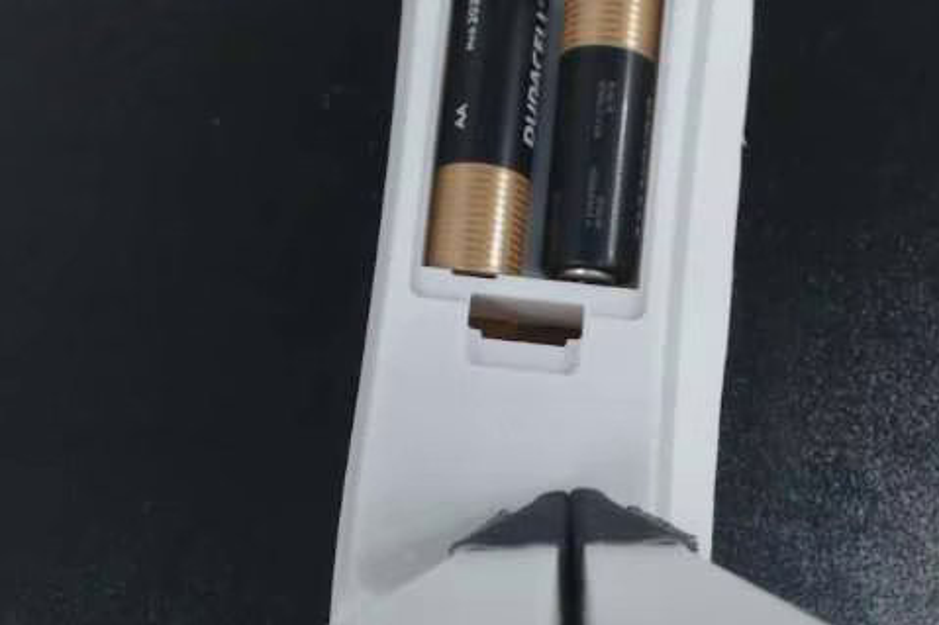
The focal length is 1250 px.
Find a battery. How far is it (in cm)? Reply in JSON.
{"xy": [498, 38], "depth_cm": 17.1}
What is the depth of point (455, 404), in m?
0.158
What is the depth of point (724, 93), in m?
0.177
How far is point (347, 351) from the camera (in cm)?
19.1
